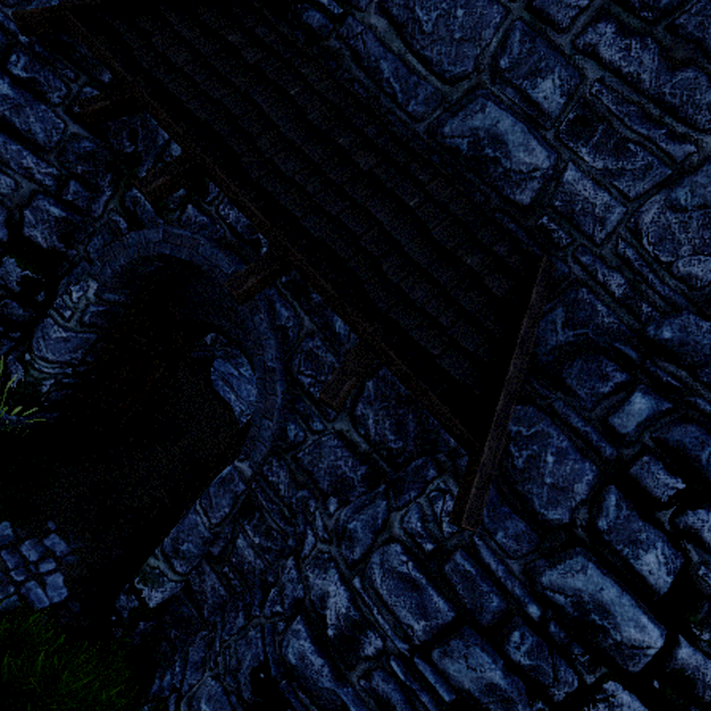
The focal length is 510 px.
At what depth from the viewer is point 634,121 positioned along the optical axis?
3.91 metres

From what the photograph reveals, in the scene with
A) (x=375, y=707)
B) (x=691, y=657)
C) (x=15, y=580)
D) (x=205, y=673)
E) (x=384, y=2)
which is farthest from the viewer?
(x=15, y=580)

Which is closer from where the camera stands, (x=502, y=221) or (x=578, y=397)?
(x=578, y=397)

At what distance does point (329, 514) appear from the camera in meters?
4.99

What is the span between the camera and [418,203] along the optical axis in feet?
14.2

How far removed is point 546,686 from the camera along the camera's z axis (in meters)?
3.50

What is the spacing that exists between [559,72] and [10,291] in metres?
6.78

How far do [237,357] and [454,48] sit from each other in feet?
33.5

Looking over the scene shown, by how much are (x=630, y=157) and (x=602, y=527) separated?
9.41 ft

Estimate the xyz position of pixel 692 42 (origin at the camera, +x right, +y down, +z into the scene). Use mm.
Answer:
(2544, -2349, 3728)

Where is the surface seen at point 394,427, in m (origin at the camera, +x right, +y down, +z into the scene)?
(0.39, 0.71, 4.85)

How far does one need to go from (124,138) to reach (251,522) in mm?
4755

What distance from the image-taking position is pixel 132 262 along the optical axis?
6.37 metres

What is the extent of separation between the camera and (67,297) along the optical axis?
662 centimetres

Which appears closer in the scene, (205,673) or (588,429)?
(588,429)

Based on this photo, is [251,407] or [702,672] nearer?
[702,672]

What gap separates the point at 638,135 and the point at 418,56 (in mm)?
2093

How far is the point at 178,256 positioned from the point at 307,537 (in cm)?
340

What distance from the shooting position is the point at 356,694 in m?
4.17

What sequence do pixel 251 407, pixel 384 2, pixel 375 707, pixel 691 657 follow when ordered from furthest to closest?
pixel 251 407 > pixel 384 2 > pixel 375 707 > pixel 691 657

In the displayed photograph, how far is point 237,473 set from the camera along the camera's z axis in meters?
5.59

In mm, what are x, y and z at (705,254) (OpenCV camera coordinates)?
(2661, -760, 3676)

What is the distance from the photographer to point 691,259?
3719 mm
